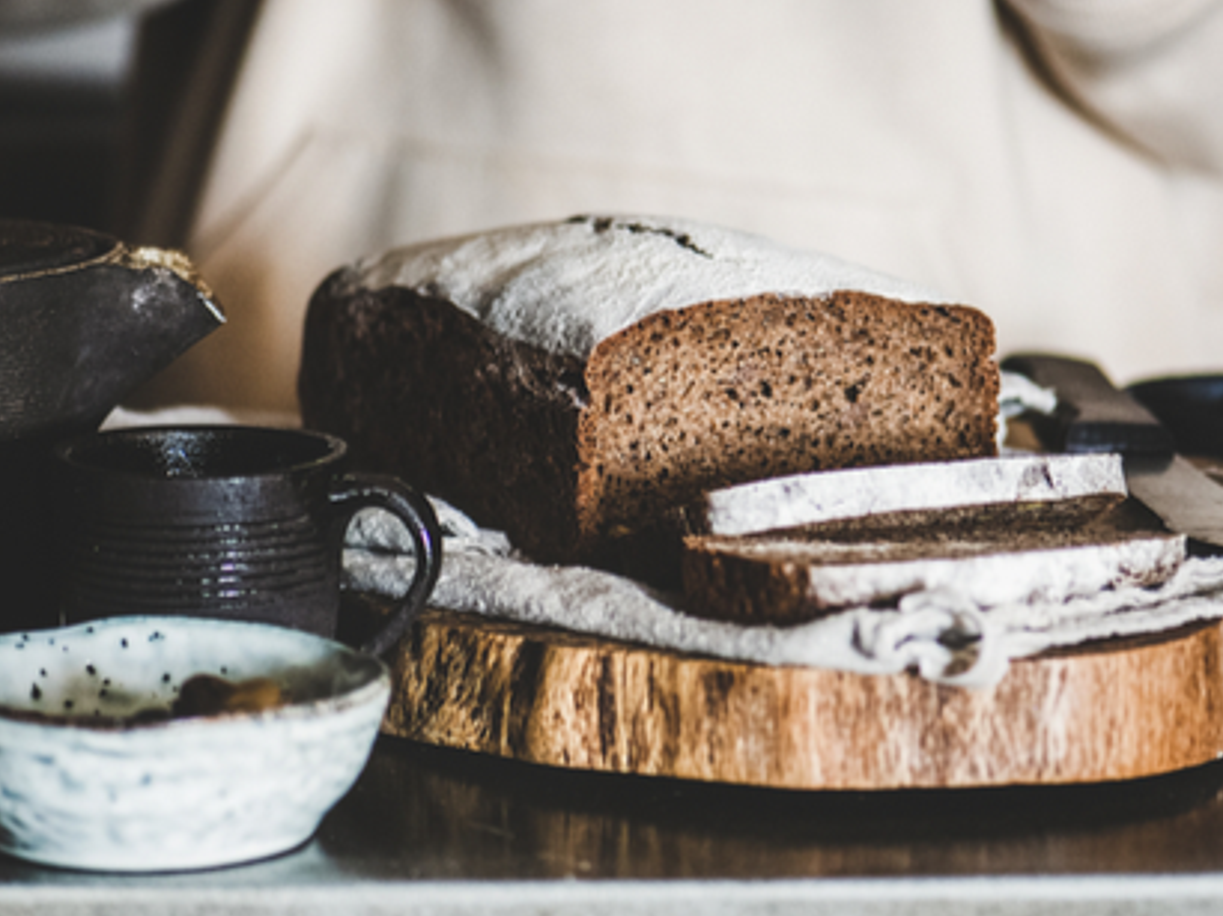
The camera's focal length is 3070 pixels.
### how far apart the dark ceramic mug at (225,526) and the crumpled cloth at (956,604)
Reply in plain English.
It's about 20.0 centimetres.

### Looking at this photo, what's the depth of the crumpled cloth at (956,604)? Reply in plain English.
Roughly 84.2 centimetres from the viewpoint.

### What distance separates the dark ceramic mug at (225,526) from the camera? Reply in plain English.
The dark ceramic mug at (225,526) sits about 82.6 centimetres away.

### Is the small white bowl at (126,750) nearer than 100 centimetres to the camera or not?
Yes

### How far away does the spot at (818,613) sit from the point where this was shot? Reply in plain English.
Depth: 84.7 centimetres.

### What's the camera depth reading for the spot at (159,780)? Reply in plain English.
Roughly 74.5 centimetres from the viewpoint.

